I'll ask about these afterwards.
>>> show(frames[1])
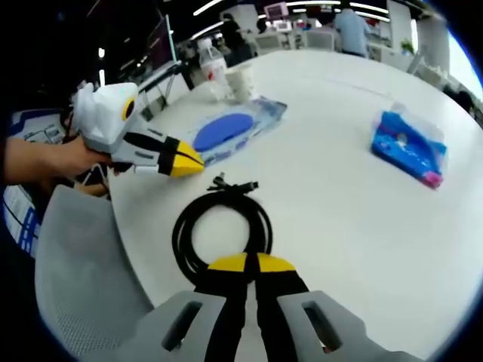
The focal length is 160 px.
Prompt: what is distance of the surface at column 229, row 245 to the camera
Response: Approx. 0.154 metres

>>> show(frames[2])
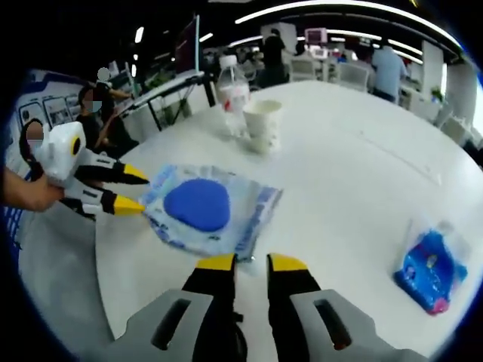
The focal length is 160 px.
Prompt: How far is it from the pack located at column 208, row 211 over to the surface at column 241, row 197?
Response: Approx. 0.048 metres

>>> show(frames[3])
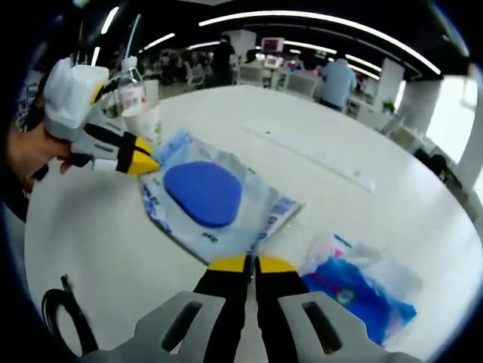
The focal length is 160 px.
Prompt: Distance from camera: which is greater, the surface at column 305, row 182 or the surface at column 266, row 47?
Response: The surface at column 266, row 47

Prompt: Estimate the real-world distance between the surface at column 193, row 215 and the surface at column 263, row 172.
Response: Approx. 0.117 metres

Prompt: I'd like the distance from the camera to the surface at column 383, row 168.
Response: Approx. 0.292 metres

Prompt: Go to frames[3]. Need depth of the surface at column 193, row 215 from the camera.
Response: Approx. 0.150 metres

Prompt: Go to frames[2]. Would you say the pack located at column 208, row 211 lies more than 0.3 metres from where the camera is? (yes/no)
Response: No

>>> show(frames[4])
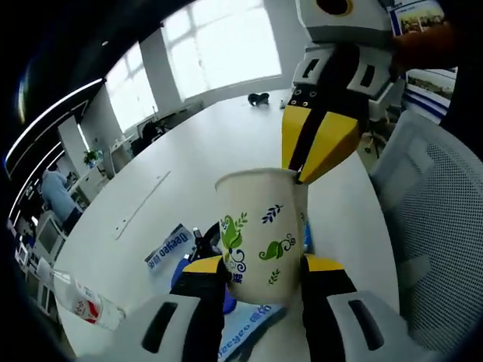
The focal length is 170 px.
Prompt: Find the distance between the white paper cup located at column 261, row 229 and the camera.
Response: Approx. 0.087 metres

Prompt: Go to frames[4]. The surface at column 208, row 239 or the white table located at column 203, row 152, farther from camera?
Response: The white table located at column 203, row 152

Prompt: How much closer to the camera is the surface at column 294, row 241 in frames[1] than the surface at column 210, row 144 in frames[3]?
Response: 0.130 metres

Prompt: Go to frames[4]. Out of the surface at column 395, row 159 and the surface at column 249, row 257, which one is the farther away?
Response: The surface at column 395, row 159

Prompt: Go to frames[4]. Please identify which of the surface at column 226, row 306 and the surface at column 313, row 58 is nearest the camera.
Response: The surface at column 313, row 58

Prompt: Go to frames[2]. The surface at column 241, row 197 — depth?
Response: Approx. 0.209 metres

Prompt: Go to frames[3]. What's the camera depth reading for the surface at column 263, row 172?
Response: Approx. 0.224 metres

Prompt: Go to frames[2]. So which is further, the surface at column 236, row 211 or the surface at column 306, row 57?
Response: The surface at column 306, row 57

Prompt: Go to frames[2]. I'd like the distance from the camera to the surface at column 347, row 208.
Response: Approx. 0.176 metres

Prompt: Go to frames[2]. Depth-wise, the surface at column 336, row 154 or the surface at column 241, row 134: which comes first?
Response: The surface at column 336, row 154

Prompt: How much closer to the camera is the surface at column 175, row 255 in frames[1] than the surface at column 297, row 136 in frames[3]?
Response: 0.181 metres

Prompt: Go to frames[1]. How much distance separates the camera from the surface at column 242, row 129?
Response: Approx. 0.251 metres

